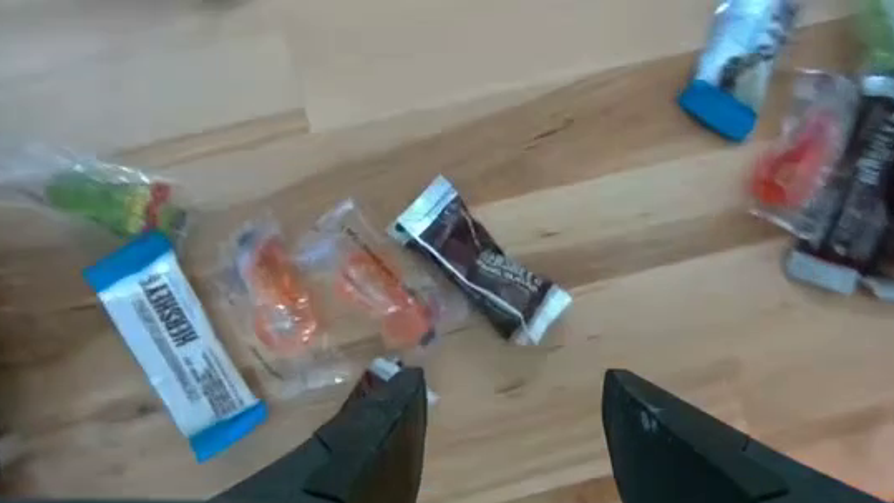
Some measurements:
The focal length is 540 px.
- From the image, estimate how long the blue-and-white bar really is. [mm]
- My estimate is 91 mm.
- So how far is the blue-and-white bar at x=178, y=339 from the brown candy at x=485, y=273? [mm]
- It comes to 127 mm.
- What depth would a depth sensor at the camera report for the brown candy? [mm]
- I'd say 225 mm.
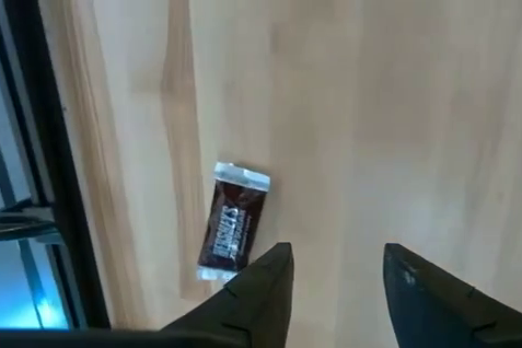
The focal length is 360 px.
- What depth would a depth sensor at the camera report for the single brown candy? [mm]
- I'd say 210 mm.
